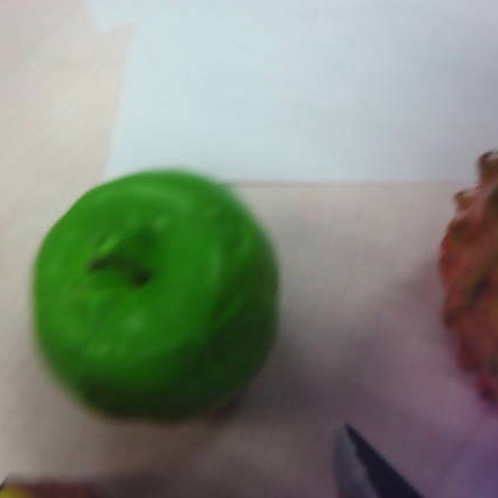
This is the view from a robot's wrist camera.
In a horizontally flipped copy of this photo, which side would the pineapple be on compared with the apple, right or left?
left
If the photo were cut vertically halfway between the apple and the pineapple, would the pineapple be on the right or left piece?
right
